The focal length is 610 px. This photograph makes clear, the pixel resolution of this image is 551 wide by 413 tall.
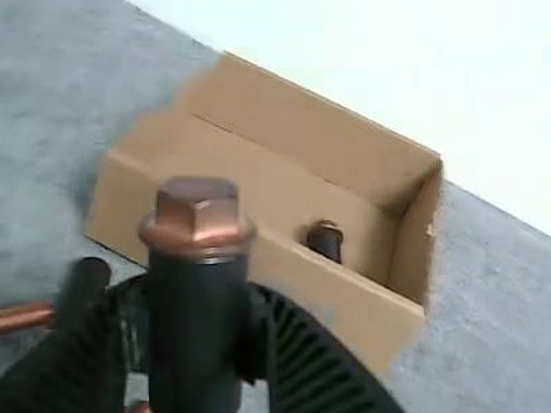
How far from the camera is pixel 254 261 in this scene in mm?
261

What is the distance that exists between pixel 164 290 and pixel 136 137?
186 millimetres

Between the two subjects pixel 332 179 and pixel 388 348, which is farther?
pixel 332 179

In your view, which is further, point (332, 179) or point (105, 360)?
point (332, 179)

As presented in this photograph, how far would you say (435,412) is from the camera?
28.6 centimetres

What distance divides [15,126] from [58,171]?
41mm

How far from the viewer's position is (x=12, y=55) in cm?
37.7

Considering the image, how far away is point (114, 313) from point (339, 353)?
3.9 cm

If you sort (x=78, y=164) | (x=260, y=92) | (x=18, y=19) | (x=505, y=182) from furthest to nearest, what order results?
(x=505, y=182) > (x=18, y=19) > (x=260, y=92) > (x=78, y=164)

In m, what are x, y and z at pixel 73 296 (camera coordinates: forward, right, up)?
(0.241, -0.080, -0.036)

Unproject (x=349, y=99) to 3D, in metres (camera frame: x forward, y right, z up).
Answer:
(0.470, 0.056, 0.082)

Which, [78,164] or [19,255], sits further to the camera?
[78,164]

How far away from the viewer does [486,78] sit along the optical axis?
42.9 cm

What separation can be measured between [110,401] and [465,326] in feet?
0.93

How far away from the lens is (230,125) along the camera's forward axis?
39.6 cm

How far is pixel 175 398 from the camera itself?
0.11 meters

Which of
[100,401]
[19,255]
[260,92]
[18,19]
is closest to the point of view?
[100,401]

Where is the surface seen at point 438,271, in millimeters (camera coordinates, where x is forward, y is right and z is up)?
(370, 94, -38)

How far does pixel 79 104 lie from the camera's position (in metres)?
0.36

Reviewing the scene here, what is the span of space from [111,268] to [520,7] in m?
0.31

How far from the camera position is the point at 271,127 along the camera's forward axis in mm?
390

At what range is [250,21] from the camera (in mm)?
473

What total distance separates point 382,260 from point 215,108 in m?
0.14
